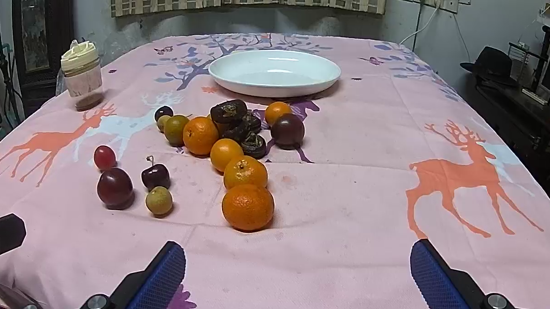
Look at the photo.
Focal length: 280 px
[request] How broad is the large orange mandarin near 247,206? I need it in millimetres. Roughly is fine. Just the number.
[reply] 43
[request] Please compute the straight-line distance between the large orange mandarin near 247,206 and the small round yellow-green fruit near 159,200. I need it in millimetres. Roughly is fine. Just the number.
[reply] 87
[request] Which lies at the greater depth: the white oval dish near 260,72 or the cream lid near 80,54?
[reply] white oval dish
[request] Depth reading at the small round yellow-green fruit near 159,200? I need it in millimetres. Roughly is fine. Just the number.
[reply] 232
